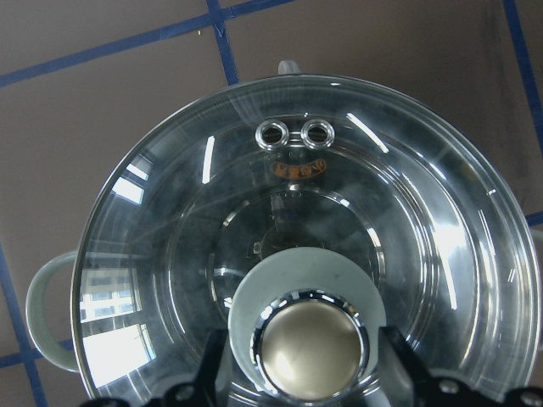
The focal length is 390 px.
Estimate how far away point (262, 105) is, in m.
0.20
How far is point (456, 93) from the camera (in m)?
0.33
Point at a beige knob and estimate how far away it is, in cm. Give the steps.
Position in the image: (311, 348)
Edge pixels: (262, 362), (358, 338)
Size in the image = √((358 - 262)² + (362 - 338)²) = 99 px
True size ≈ 3.6 cm
Depth = focal length · true size / size in the image = 390 · 3.6 / 99 = 14.2 cm
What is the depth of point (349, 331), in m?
0.14
